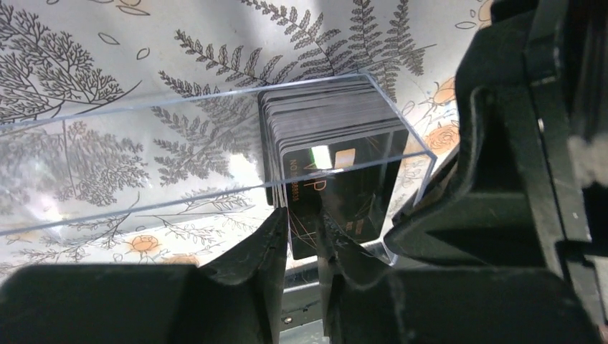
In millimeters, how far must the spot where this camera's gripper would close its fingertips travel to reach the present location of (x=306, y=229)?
17

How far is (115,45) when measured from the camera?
120 millimetres

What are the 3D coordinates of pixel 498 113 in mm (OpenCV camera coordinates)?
(38, -12, 60)

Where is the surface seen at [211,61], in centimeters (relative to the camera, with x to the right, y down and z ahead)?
(-4.1, -4.9, 13.3)

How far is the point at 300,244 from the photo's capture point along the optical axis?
17.0 centimetres

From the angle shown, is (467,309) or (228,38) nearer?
(467,309)

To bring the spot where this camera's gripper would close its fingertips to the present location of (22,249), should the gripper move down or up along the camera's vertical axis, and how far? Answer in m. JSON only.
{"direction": "down", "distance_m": 0.027}

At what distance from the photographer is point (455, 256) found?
129 mm

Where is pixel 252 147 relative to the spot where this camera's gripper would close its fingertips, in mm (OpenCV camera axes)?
(-27, -34, 23)

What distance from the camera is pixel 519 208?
0.09m

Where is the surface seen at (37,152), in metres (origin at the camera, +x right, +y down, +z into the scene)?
(-0.127, -0.011, 0.145)

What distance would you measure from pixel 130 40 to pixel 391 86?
123 millimetres

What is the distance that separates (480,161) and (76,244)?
23.2 centimetres

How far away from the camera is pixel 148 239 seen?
0.692ft

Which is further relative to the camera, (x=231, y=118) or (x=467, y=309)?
(x=231, y=118)

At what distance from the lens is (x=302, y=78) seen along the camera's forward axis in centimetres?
14.9

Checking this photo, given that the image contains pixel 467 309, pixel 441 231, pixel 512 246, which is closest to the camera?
pixel 467 309

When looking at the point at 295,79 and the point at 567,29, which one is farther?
the point at 295,79

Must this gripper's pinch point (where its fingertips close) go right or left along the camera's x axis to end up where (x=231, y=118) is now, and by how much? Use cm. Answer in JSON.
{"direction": "left", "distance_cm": 3.5}

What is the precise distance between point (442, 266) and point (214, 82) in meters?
0.13

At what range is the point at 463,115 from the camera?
0.06m

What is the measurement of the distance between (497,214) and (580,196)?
0.132ft

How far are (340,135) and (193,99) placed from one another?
72 mm

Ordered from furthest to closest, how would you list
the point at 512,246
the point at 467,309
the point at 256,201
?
1. the point at 256,201
2. the point at 512,246
3. the point at 467,309

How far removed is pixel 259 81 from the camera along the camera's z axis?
145mm

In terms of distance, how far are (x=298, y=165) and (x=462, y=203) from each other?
6.2cm

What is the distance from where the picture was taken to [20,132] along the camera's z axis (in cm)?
13.6
